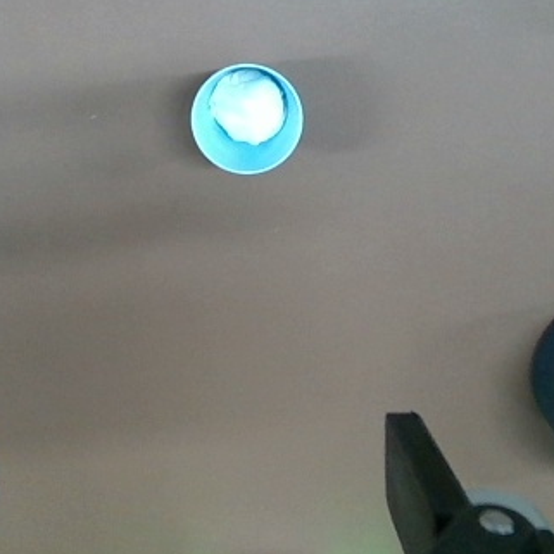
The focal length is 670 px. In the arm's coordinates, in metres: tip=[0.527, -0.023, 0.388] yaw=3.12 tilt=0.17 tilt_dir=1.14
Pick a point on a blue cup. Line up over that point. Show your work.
Blue cup: at (240, 159)
Where the gripper would land: (248, 129)
Error right in the picture ≈ -0.006 m
Error up in the picture ≈ -0.022 m
Picture right, in the arm's axes = (cos(yaw), sin(yaw)) = (cos(3.12), sin(3.12)) = (-1.000, 0.022)
Picture up, in the arm's axes = (-sin(yaw), cos(yaw)) = (-0.022, -1.000)
Move = error right × picture right + error up × picture up = -0.006 × (-1.000, 0.022) + (-0.022) × (-0.022, -1.000) = (0.006, 0.022) m
Target = tip + move = (0.527, -0.023) + (0.006, 0.022) = (0.533, -0.001) m
Distance to move = √(0.006² + 0.022²) = 0.023 m
Lined up before the move (within 0.02 m)? 0.023 ≥ 0.02, so no
